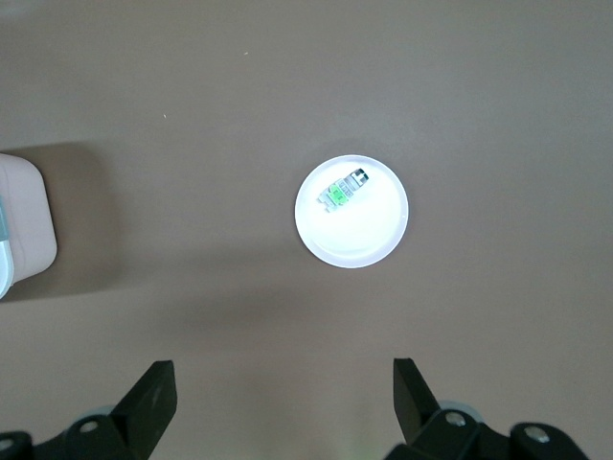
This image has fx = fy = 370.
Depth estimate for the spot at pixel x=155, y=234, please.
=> 632 millimeters
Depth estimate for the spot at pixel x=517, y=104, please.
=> 596 millimeters
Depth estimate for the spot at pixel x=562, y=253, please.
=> 622 millimeters
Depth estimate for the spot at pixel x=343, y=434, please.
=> 668 millimeters
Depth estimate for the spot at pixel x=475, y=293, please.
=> 634 millimeters
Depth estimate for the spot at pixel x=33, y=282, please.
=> 646 millimeters
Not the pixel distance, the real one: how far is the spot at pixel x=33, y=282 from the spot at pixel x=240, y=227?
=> 383 millimeters
